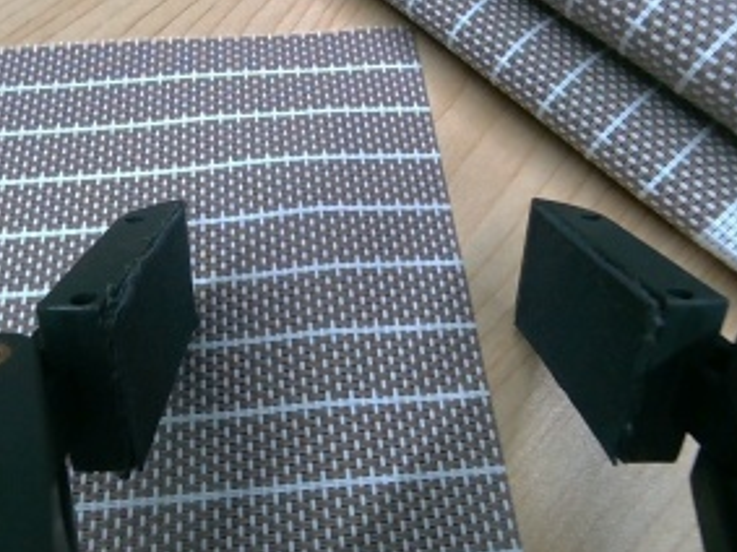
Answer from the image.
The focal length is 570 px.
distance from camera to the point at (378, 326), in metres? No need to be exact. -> 0.11
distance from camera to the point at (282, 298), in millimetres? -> 110
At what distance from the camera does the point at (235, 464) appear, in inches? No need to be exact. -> 4
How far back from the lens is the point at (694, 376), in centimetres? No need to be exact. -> 8
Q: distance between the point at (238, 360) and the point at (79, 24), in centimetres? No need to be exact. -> 10
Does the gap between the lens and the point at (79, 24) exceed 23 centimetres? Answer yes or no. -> No.
